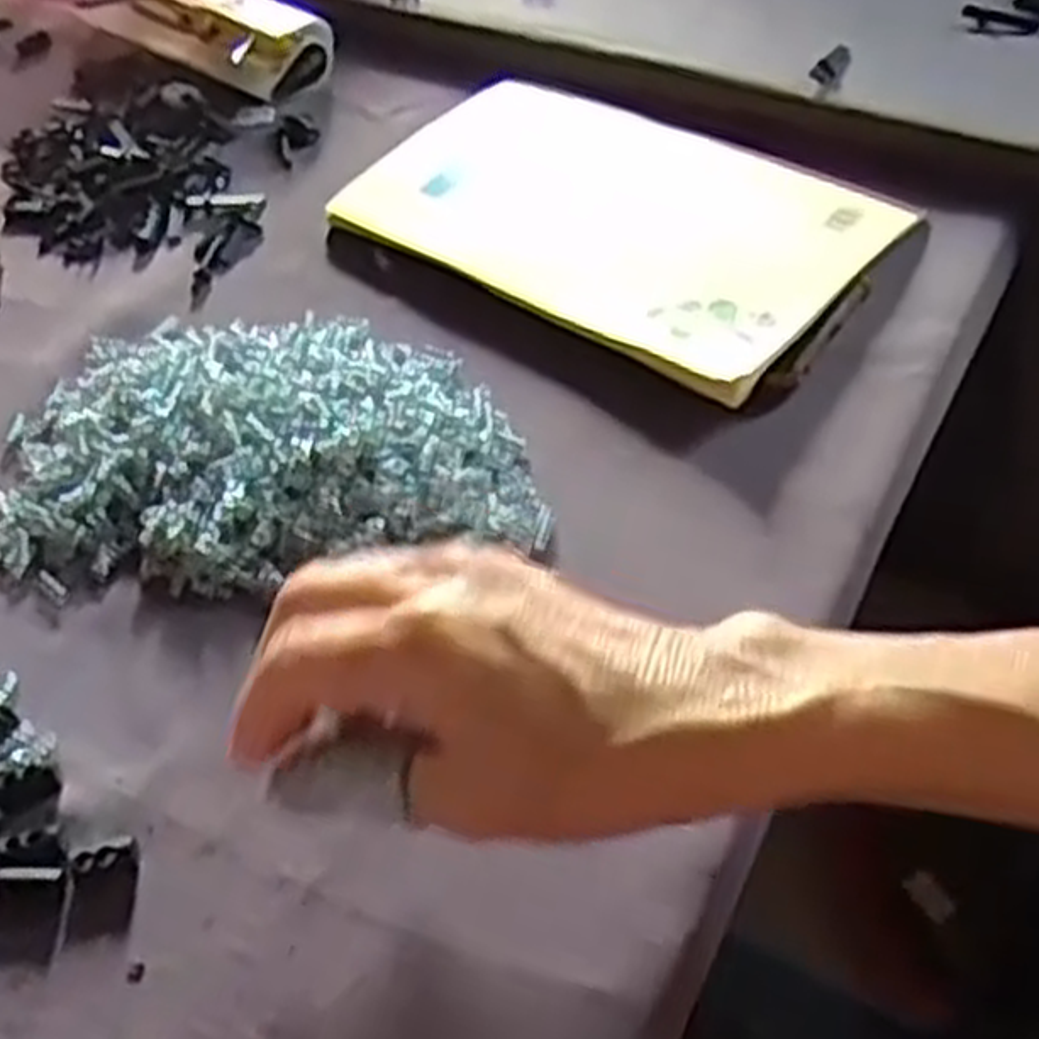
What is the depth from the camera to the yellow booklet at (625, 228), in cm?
55.1
